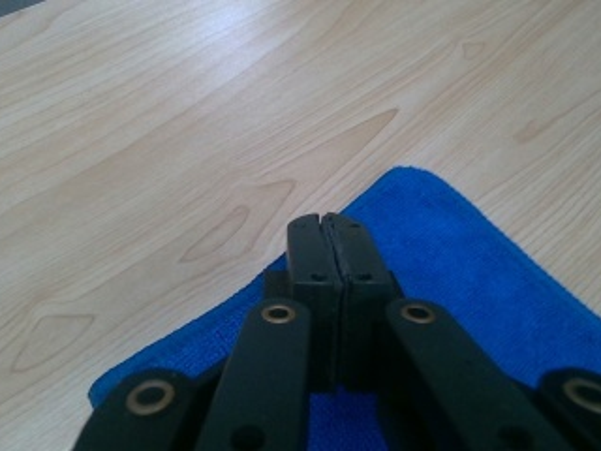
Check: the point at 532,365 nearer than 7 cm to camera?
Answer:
no
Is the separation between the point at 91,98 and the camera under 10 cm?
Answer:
no
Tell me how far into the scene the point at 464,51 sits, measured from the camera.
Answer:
roughly 24.2 cm
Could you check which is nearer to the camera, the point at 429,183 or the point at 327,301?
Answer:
the point at 327,301
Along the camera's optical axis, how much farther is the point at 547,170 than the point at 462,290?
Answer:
roughly 3.8 cm
